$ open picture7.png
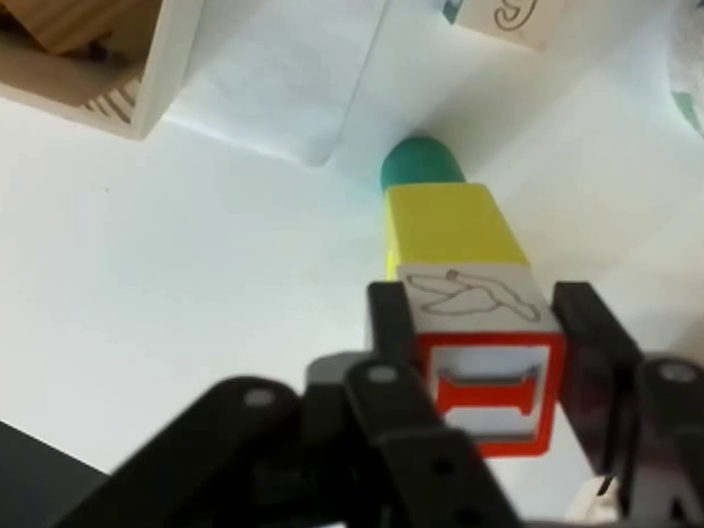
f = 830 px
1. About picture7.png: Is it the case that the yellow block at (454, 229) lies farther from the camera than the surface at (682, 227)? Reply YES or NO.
NO
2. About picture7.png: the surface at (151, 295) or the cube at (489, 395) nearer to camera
The cube at (489, 395)
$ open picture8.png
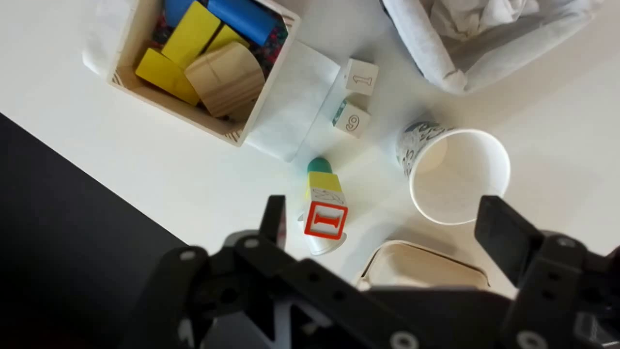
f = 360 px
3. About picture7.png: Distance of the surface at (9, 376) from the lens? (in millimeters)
338 millimetres
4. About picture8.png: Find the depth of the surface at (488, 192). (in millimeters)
331 millimetres
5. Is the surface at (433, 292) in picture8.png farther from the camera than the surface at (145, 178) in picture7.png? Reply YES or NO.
NO
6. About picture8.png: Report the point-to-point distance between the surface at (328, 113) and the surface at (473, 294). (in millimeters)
322 millimetres
